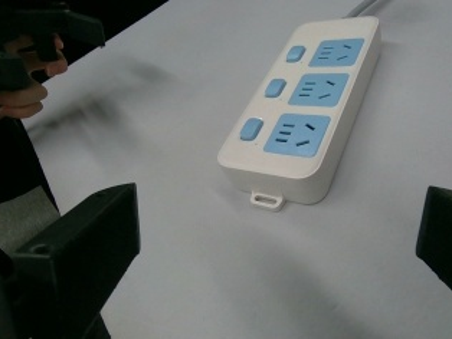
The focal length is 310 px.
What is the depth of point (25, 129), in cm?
43.0
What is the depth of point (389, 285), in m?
0.15
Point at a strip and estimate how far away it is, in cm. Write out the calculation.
Location: (304, 108)
Edge pixels: (257, 89), (353, 125)
Apparent span = sqrt((353 - 257)**2 + (125 - 89)**2) = 103 px
True span ~ 7.4 cm
Distance = focal length * true span / apparent span = 310 * 7.4 / 103 = 22.3 cm
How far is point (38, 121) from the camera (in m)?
0.42
